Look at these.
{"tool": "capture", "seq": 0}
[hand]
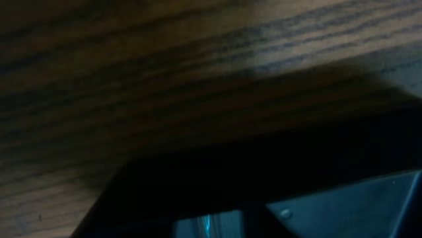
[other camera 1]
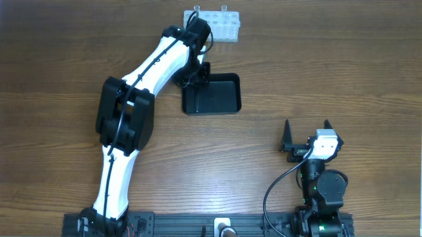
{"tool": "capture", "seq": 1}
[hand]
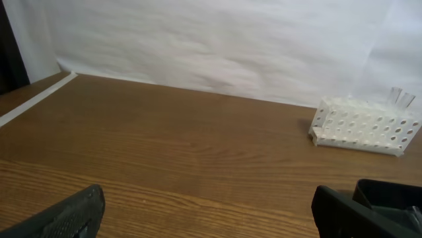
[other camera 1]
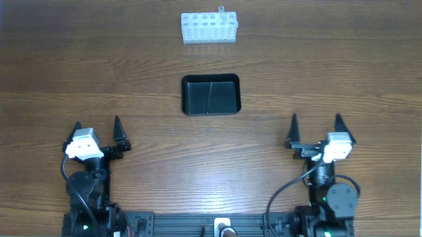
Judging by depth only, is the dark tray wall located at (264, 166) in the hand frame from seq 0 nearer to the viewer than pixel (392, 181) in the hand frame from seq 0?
yes
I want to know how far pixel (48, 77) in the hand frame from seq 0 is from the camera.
about 7.8 centimetres
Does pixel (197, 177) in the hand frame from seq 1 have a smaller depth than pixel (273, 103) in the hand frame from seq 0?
no
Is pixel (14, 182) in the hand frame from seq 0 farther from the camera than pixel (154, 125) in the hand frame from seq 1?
no
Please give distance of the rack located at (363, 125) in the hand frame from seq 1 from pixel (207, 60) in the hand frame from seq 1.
about 39.8 centimetres
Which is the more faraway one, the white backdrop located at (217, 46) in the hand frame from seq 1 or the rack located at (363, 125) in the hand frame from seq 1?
the white backdrop
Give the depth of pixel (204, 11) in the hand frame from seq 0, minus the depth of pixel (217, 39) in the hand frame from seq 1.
-48.9 centimetres
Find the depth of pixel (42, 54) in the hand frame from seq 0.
about 7.5 centimetres
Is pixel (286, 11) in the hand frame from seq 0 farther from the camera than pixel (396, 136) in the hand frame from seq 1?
no
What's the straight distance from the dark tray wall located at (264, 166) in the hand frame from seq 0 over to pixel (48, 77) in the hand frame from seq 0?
about 8.7 centimetres
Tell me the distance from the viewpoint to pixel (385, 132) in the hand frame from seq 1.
about 43.0 centimetres
